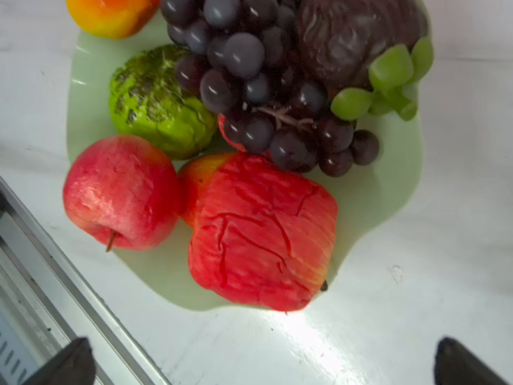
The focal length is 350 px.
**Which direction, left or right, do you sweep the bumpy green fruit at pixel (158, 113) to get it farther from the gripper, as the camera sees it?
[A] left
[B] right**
A

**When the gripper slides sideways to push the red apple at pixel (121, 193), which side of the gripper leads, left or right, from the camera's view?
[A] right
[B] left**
B

